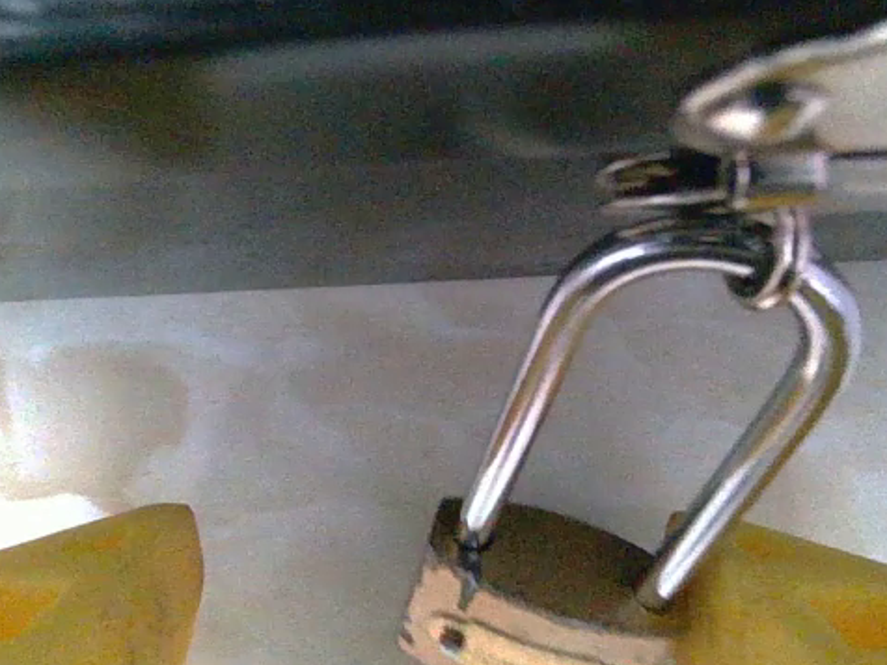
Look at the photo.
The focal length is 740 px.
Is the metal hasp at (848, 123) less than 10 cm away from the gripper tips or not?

Yes.

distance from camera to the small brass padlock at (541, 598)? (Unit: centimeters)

8.1 cm.

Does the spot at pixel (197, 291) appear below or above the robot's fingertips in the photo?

Above.

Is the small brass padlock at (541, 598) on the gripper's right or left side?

Right.

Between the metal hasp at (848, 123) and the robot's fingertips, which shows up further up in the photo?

The metal hasp at (848, 123).

